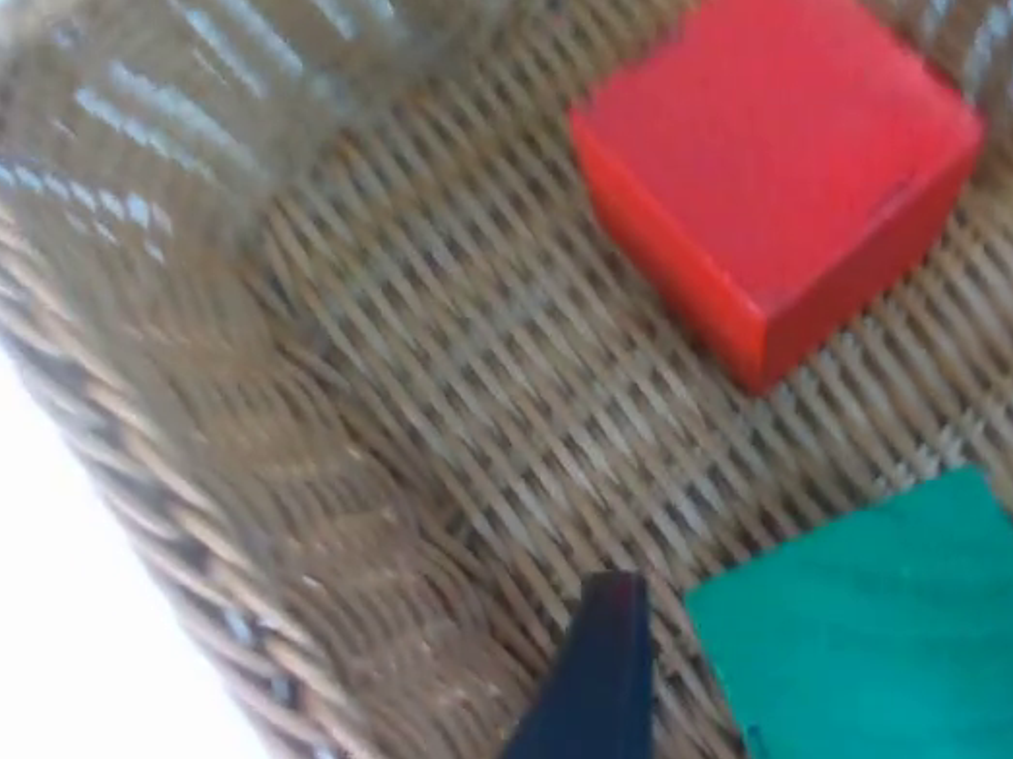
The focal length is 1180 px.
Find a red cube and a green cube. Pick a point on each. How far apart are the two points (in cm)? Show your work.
Red cube: pixel (775, 151), depth: about 19.3 cm
Green cube: pixel (911, 636), depth: about 17.3 cm
Gap across the image: about 7.5 cm
Depth gap = 19.3 - 17.3 = 2.0 cm
Total distance = sqrt(gap across the image^2 + depth gap^2) = sqrt(7.5^2 + 2.0^2) = 7.8 cm
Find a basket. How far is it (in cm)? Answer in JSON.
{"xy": [194, 326], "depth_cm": 22.8}
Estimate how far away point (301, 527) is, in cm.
20.4
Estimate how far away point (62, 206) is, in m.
0.215
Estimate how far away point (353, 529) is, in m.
0.217
